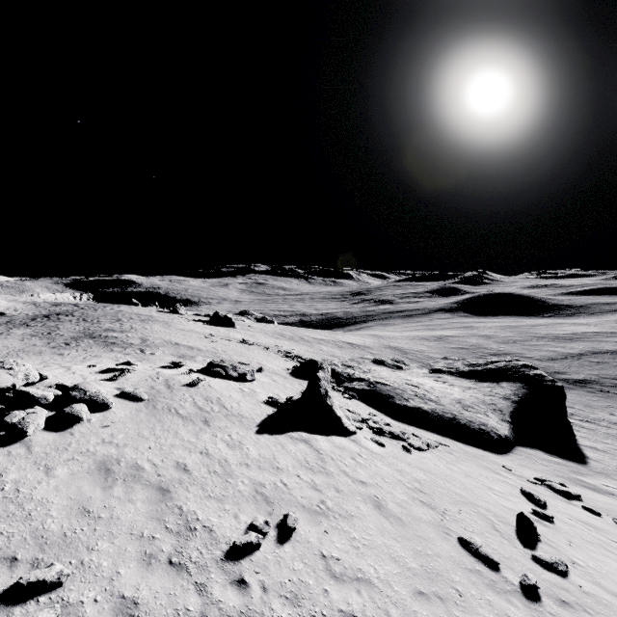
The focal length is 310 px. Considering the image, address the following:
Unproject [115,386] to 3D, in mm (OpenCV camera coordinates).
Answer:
(-8875, 3563, 14164)

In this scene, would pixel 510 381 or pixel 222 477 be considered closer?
pixel 222 477

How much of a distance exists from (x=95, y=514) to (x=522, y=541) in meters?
13.0

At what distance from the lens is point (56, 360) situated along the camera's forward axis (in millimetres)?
21578

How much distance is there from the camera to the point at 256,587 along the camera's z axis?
6477 mm

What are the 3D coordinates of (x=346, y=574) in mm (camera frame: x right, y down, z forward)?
(904, 6302, 7320)

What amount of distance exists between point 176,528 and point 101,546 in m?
1.50

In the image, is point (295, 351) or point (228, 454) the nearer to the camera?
point (228, 454)

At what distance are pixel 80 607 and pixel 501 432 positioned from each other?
26273mm

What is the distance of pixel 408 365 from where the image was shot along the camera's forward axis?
45.3 m

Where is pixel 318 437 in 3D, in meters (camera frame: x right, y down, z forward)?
(0.47, 5.94, 14.24)

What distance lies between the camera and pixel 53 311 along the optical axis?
2219 inches

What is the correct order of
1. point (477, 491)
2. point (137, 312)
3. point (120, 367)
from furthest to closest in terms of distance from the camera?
point (137, 312)
point (120, 367)
point (477, 491)

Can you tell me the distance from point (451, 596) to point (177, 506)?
23.2ft

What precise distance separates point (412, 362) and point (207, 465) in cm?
4843

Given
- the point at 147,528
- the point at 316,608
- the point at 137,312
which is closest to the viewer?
the point at 316,608

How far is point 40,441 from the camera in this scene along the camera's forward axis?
29.2 ft

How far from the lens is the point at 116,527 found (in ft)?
22.6

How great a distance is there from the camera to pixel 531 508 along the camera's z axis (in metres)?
13.1

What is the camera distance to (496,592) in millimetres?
7906

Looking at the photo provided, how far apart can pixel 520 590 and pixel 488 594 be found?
1.17 metres

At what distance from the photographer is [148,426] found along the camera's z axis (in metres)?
11.1

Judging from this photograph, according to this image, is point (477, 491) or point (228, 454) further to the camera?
point (477, 491)
